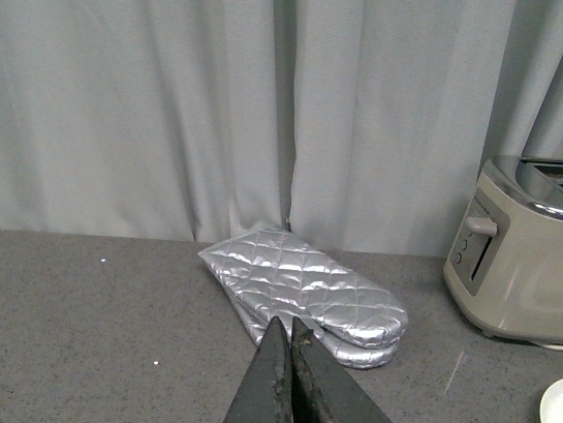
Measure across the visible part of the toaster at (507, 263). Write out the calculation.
True size ≈ 22.4 cm
Edge pixels: (507, 156), (507, 337)
Size in the image = 337 - 156 = 181 px
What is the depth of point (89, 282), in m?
0.58
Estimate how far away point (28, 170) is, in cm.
63.4
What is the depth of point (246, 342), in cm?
49.6
